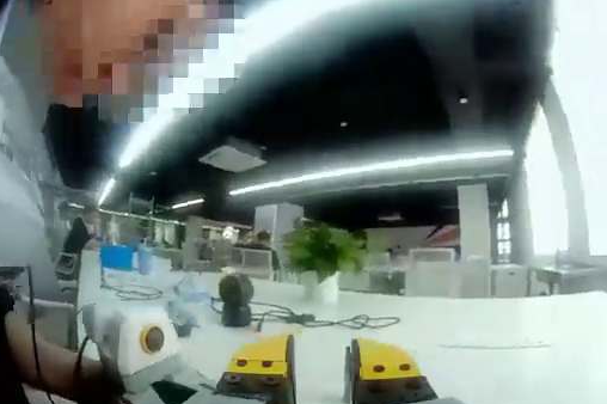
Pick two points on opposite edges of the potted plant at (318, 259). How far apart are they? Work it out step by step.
Actual size ≈ 26.5 cm
Endpoints: (304, 287), (336, 228)
Size in the image = √((336 - 304)² + (287 - 228)²) = 67 px
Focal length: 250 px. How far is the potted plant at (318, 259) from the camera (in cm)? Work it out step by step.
Distance from the camera = focal length · actual size / size in the image = 250 · 26.5 / 67 = 98.9 cm
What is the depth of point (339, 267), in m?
0.911
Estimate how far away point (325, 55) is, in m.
2.046
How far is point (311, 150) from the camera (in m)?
3.859
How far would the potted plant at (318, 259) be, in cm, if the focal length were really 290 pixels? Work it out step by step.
Distance from the camera = focal length · actual size / size in the image = 290 · 26.5 / 67 = 114.7 cm
